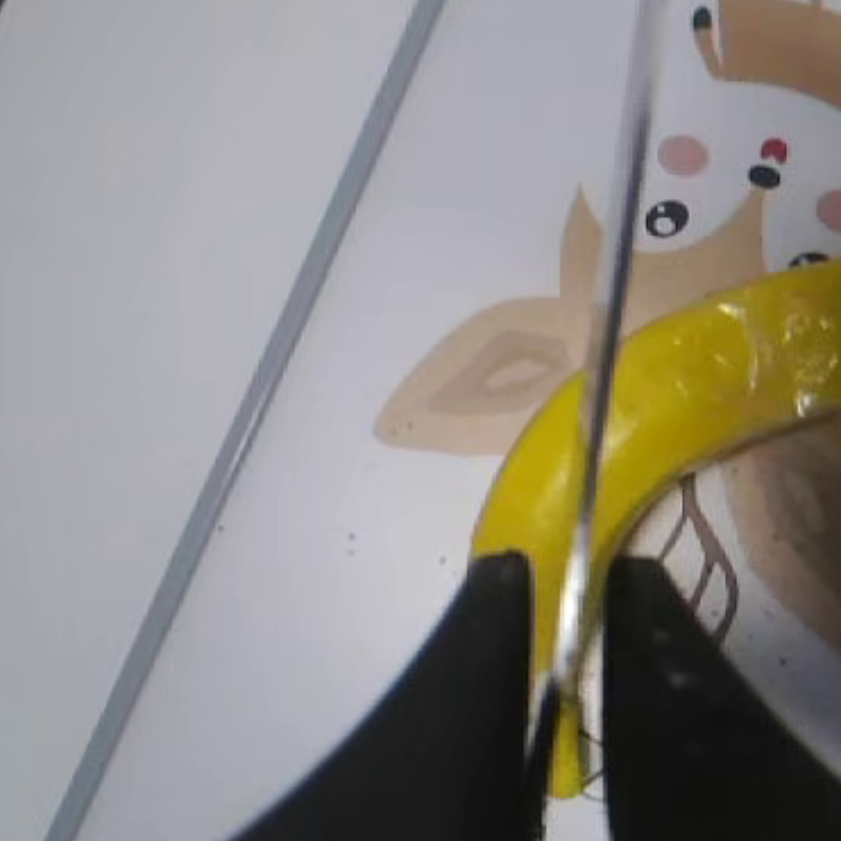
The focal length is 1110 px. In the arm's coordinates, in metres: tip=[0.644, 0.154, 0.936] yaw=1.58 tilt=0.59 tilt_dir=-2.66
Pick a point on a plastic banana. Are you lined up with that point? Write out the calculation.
Plastic banana: pixel (785, 347)
Going straight down, the gripper lands at: (751, 581)
Gap right in the picture ≈ 0.012 m
Gap up in the picture ≈ 0.052 m
Picture right, in the arm's axes = (cos(yaw), sin(yaw)) = (cos(1.58), sin(1.58)) = (-0.009, 1.000)
Picture up, in the arm's axes = (-sin(yaw), cos(yaw)) = (-1.000, -0.009)
Move = gap right × picture right + gap up × picture up = 0.012 × (-0.009, 1.000) + 0.052 × (-1.000, -0.009) = (-0.052, 0.012) m
New position = tip + move = (0.644, 0.154) + (-0.052, 0.012) = (0.592, 0.166) m
Distance to move = √((-0.052)² + 0.012²) = 0.053 m
Lined up (within 0.02 m)? 0.053 ≥ 0.02, so no
